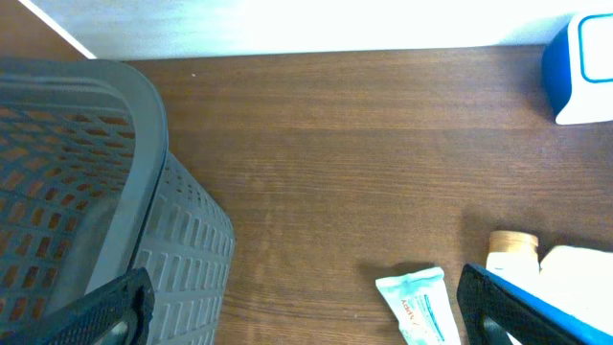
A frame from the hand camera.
On which side, left or right, of the fingers is the packet? Right.
teleop check: sideways distance from claw to the grey basket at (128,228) in cm? Left 9.8 cm.
What distance separates the packet from the camera in cm? 35.9 cm.
